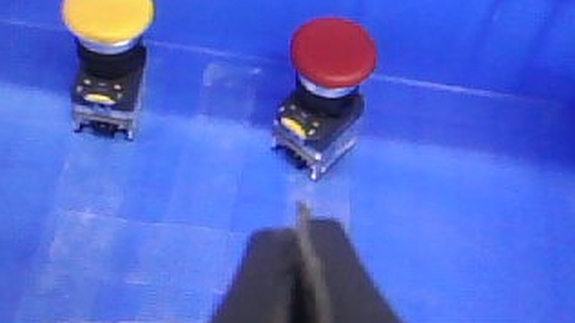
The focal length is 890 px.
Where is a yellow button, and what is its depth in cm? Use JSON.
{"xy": [107, 13], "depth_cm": 38.4}
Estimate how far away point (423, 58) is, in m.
0.469
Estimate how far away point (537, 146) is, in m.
0.465
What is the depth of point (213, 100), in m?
0.458
